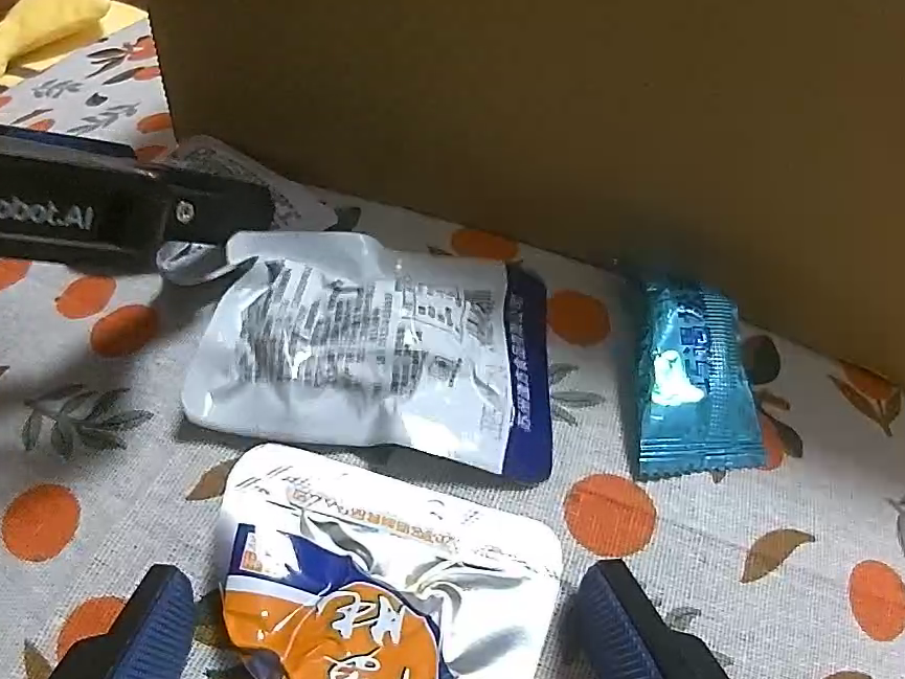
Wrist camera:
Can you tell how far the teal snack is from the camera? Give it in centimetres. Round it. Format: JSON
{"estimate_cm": 14}
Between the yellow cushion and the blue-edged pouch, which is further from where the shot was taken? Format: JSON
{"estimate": "yellow cushion"}
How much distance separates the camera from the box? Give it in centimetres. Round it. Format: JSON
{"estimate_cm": 15}
